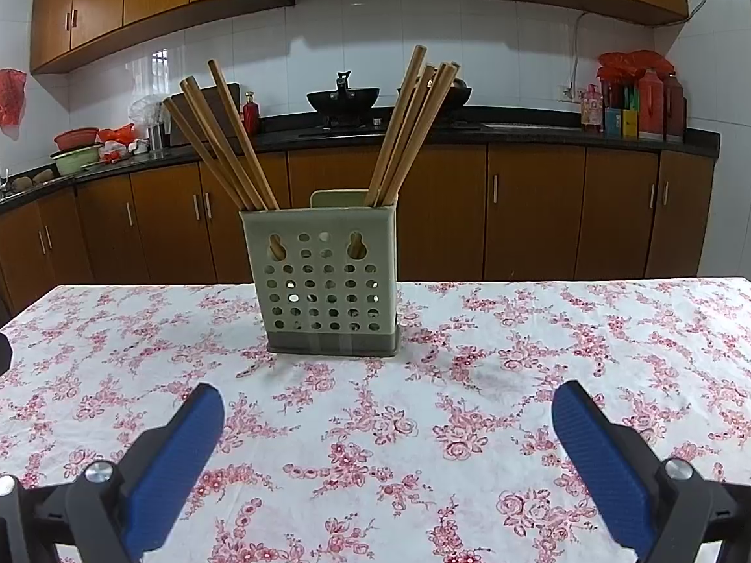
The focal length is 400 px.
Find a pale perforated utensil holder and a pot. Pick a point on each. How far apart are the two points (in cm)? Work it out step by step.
Pale perforated utensil holder: at (324, 300), depth ≈ 35.5 cm
Pot: at (345, 101), depth ≈ 151.5 cm
Offset in the image plane ≈ 75.0 cm
Depth offset = 151.5 − 35.5 = 116.0 cm
Straight-line distance = √(offset in the image plane² + depth offset²) = √(75.0² + 116.0²) = 138.1 cm
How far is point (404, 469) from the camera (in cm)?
24.6
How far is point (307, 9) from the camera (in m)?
1.69
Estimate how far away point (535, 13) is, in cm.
166.1
